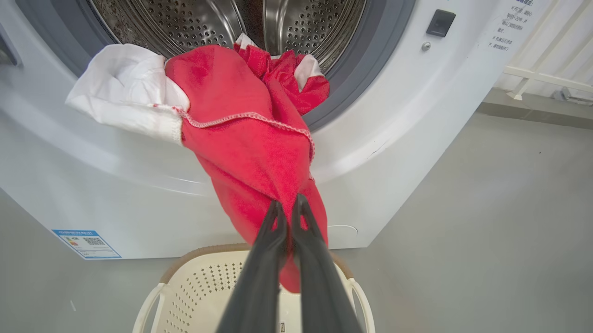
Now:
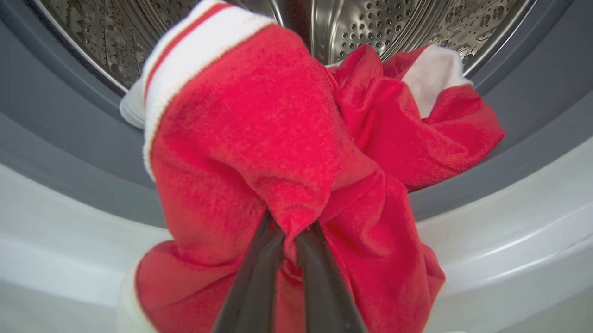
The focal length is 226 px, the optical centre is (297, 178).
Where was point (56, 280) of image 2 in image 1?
[125, 174]
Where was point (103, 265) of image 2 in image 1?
[149, 168]
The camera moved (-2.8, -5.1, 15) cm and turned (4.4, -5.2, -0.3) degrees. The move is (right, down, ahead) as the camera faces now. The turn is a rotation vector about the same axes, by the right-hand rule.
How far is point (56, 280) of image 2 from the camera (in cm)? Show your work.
Same point in image 1: (125, 174)
Lens distortion: too large to triangulate
Estimated depth ≈ 13.8 cm
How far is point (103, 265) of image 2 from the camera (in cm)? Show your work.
Same point in image 1: (149, 168)
Lens distortion: too large to triangulate
Estimated depth ≈ 14.9 cm
